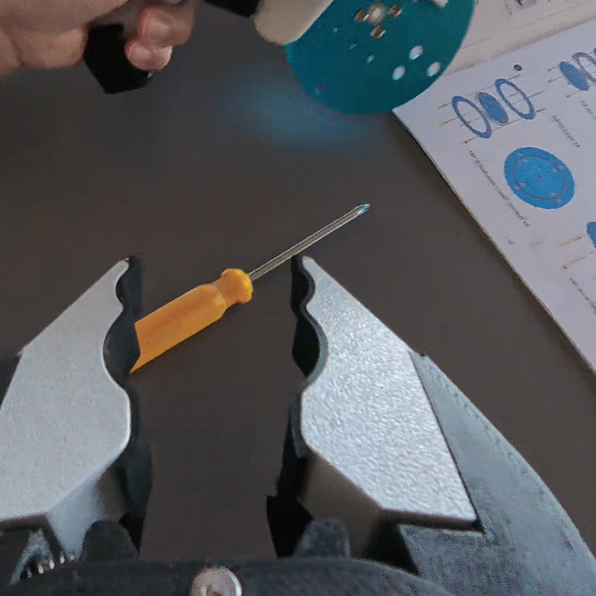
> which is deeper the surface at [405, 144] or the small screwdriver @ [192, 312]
the surface at [405, 144]
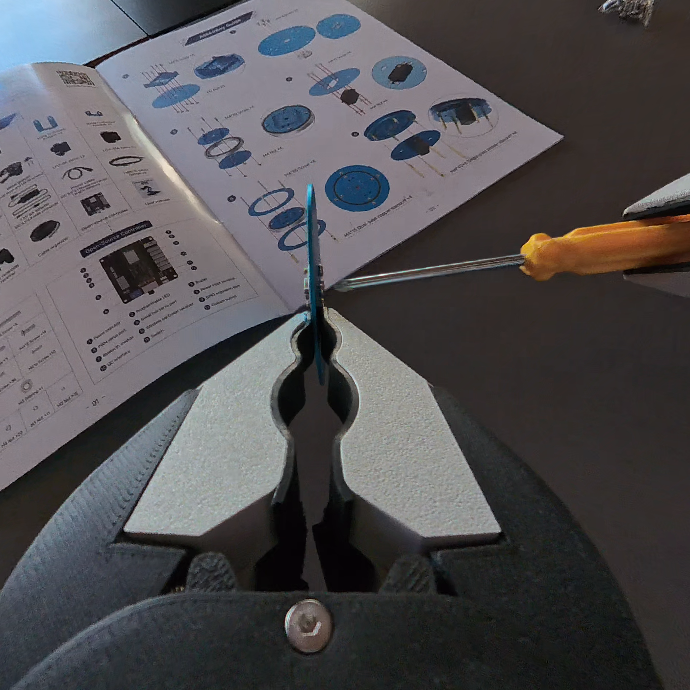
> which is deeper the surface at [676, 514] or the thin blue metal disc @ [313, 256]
the surface at [676, 514]
